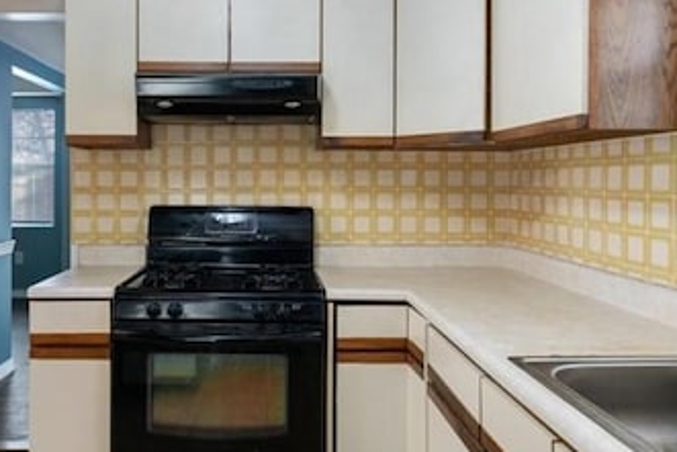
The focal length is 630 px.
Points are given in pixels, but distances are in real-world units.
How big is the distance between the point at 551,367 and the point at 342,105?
4.71 feet

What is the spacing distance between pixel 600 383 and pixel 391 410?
3.38ft

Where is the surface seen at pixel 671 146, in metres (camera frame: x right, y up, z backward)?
(0.88, 0.22, -1.80)

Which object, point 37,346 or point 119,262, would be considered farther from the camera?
point 119,262

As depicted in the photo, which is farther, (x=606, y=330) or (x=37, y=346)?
(x=37, y=346)

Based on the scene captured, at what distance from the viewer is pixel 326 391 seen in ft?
7.63

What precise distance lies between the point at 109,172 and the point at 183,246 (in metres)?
0.48

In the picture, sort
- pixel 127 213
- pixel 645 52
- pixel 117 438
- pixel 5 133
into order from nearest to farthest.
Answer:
pixel 645 52, pixel 117 438, pixel 127 213, pixel 5 133

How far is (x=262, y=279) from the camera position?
247cm

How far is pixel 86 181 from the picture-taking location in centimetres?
274

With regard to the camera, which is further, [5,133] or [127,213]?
[5,133]

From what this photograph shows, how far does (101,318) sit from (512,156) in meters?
1.84

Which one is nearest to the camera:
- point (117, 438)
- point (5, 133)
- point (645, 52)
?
point (645, 52)

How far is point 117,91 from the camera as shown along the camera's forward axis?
242 cm

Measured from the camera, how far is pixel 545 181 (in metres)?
2.53

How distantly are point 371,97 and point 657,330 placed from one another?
1307mm

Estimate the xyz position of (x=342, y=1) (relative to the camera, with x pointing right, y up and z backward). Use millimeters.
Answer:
(10, 906, -2510)

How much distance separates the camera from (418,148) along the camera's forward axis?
2.58m

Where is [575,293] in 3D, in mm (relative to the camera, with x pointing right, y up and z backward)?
(789, -221, -2273)

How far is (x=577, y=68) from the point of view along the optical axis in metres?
1.69

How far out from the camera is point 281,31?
8.14 feet

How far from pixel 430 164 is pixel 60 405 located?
71.7 inches

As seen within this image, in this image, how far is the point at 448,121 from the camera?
2374mm
